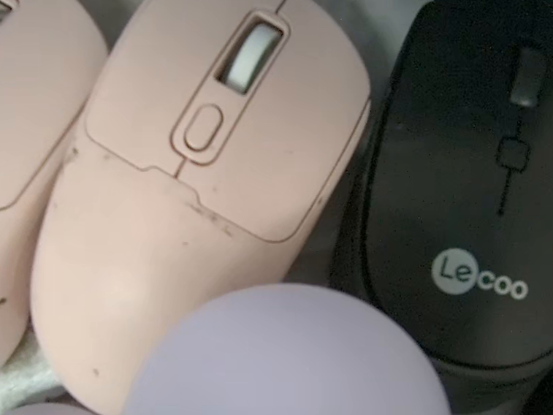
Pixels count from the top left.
The spot at x=219, y=128 appears at a camera distance of 106 mm.
The z-distance from the camera to the spot at x=476, y=77 is 115 mm.
From where the picture was taken, the spot at x=445, y=339 is about 104 mm away.
From where the picture was taken, the spot at x=429, y=12 is about 124 mm away.
